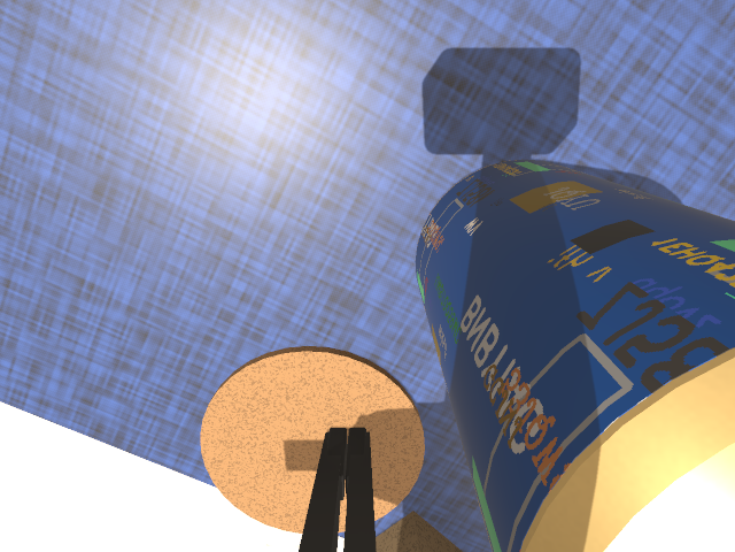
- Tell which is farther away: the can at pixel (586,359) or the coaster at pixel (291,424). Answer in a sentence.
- The coaster is deeper.
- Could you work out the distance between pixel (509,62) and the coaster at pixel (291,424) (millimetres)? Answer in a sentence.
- It comes to 146 mm.
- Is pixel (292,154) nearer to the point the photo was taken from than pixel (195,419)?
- Yes
